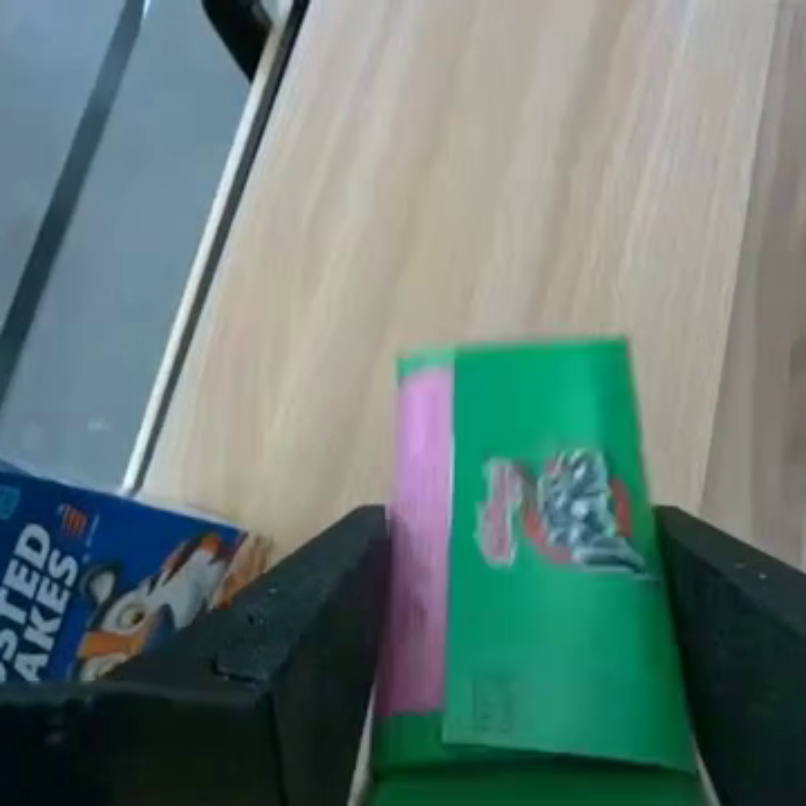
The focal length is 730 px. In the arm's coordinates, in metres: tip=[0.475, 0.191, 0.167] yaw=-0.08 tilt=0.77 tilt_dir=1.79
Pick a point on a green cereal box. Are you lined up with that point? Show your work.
Green cereal box: at (540, 551)
Spot straight below the gripper: (518, 536)
Offset right in the picture ~ 0.005 m
Offset up in the picture ~ -0.005 m
Picture right, in the arm's axes = (cos(yaw), sin(yaw)) = (cos(-0.08), sin(-0.08)) = (0.997, -0.080)
Picture up, in the arm's axes = (-sin(yaw), cos(yaw)) = (0.080, 0.997)
Move = offset right * picture right + offset up * picture up = 0.005 * (0.997, -0.080) + (-0.005) * (0.080, 0.997) = (0.005, -0.005) m
New position = tip + move = (0.475, 0.191) + (0.005, -0.005) = (0.480, 0.186) m
Distance to move = sqrt(0.005**2 + (-0.005)**2) = 0.007 m
Lined up (within 0.02 m)? 0.007 < 0.02, so yes
